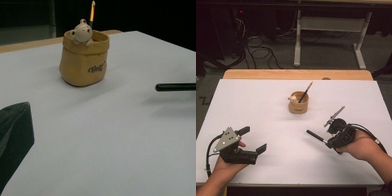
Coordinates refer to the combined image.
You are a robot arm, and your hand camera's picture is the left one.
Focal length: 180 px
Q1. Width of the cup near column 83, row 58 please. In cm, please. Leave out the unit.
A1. 7.3

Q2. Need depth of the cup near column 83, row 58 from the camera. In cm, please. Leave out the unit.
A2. 28.3

